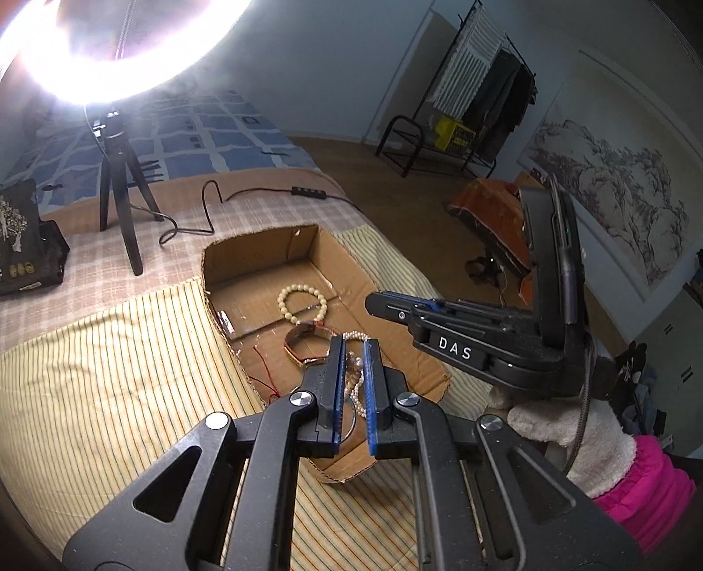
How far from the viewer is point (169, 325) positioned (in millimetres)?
243

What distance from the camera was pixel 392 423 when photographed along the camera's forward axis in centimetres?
7.2

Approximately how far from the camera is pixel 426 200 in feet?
5.400

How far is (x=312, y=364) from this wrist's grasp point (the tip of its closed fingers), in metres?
0.142

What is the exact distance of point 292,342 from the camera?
0.945ft

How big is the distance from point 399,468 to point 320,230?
0.301 meters

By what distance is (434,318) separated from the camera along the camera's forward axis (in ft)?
0.498

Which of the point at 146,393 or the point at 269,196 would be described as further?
the point at 269,196

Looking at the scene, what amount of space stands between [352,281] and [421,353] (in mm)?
121

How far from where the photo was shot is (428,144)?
181.3cm

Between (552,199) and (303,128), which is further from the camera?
(303,128)

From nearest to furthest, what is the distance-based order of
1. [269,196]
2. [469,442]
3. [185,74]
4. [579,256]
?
[469,442] < [579,256] < [269,196] < [185,74]

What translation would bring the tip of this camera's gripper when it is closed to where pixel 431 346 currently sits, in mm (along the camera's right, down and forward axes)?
(44, 4, 12)

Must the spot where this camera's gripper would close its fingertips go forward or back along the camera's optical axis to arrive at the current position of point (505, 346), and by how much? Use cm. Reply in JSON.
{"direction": "back", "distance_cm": 1.9}

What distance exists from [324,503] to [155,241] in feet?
1.254

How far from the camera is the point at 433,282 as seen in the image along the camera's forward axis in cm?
106.0

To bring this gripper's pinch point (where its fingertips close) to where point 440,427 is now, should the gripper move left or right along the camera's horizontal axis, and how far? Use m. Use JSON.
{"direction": "right", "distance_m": 0.025}

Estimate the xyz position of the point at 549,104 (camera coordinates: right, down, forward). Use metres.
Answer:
(2.243, -1.953, 1.979)

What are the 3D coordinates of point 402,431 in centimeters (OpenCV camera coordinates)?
(1.5, 4.5, 6.9)

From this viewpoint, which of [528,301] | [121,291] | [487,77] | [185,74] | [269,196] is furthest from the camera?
[487,77]

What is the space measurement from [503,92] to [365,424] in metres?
2.312

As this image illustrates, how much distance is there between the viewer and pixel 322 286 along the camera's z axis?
35.7 centimetres

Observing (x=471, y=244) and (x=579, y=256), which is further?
(x=471, y=244)

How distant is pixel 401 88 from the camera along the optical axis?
1745 mm

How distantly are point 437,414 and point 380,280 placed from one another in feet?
1.126

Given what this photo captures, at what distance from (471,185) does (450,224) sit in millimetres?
289

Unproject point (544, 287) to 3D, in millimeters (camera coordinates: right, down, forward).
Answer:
(91, 5, 105)
